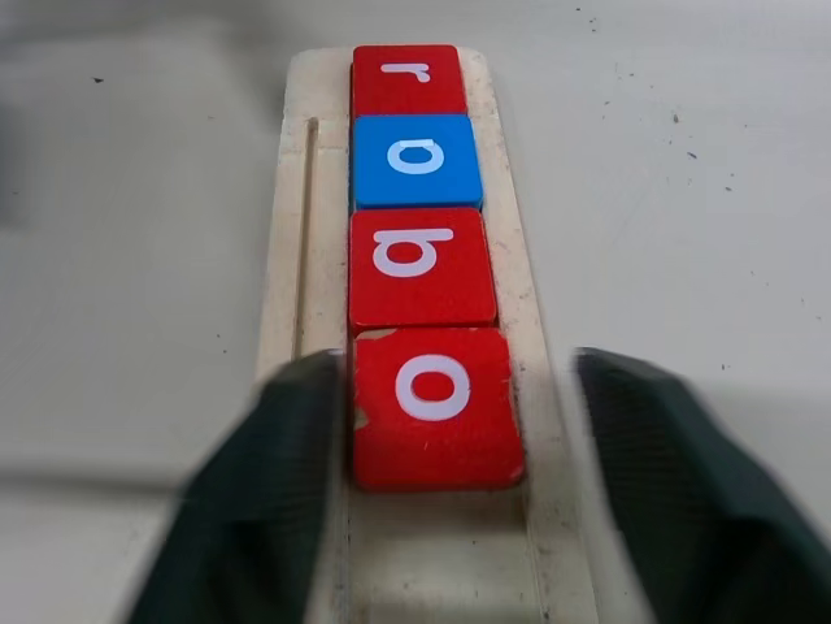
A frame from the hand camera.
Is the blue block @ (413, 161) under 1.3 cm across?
No.

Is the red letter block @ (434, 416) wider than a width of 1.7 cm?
Yes.

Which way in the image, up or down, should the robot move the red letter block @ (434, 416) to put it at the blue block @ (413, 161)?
up

